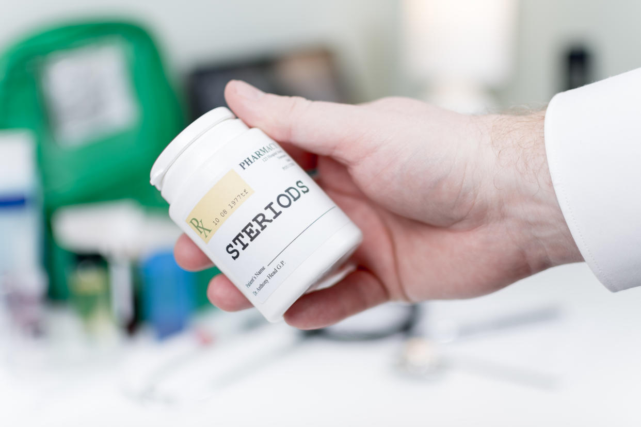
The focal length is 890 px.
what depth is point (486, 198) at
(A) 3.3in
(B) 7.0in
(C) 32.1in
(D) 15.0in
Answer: D
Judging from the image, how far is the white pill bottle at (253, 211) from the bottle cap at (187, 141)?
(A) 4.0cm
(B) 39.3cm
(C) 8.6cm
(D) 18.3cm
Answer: A
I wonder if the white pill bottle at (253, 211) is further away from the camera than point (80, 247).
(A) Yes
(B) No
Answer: B
